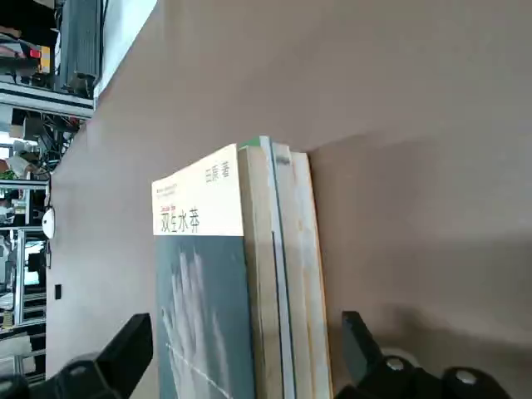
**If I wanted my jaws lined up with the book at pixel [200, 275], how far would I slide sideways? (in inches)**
Left: 1.5 inches

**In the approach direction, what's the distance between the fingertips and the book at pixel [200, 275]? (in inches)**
Approximately 2.6 inches

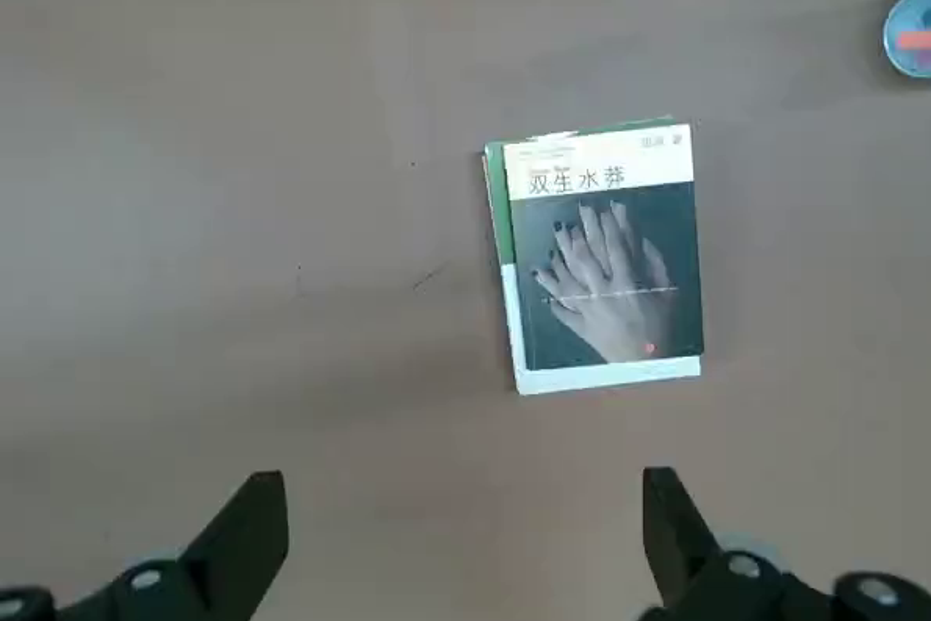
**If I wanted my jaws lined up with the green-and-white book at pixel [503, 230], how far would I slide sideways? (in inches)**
Right: 0.3 inches

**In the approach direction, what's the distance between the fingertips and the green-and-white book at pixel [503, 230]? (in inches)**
Approximately 16.4 inches

